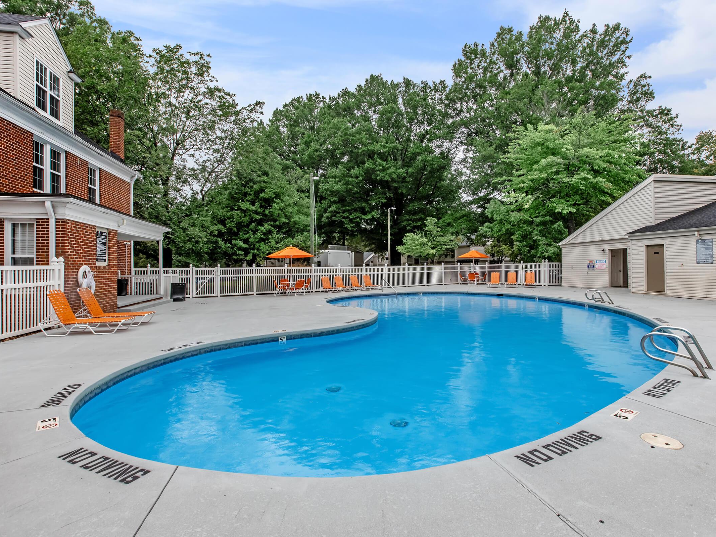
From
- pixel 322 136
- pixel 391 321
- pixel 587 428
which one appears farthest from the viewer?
pixel 322 136

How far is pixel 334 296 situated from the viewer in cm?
1580

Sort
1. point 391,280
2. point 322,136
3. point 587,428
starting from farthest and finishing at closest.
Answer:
point 322,136 > point 391,280 > point 587,428

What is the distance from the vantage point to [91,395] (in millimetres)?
4200

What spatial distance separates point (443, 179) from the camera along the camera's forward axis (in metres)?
30.2

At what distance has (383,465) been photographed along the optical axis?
3178 mm

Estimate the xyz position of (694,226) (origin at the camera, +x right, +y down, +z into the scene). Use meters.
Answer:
(11.67, -1.45, 12.33)

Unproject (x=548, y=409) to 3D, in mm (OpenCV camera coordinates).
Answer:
(2209, 1636, 4192)

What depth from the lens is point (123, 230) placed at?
11.1 metres

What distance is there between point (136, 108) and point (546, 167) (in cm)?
2160

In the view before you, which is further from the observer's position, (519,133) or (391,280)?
(519,133)

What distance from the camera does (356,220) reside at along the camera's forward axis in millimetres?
30384

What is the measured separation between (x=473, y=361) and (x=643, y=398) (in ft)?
9.75

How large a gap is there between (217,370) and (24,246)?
6196 millimetres

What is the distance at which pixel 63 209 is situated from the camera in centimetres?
803

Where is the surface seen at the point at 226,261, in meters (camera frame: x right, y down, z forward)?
(-7.56, -0.40, 21.64)

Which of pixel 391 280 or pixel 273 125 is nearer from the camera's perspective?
pixel 391 280

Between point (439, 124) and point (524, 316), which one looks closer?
point (524, 316)

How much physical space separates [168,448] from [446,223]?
89.1ft

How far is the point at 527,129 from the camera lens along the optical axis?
87.1ft

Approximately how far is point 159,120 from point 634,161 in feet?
94.8

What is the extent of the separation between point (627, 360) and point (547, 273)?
15.1 m

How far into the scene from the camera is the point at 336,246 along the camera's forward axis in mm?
23948
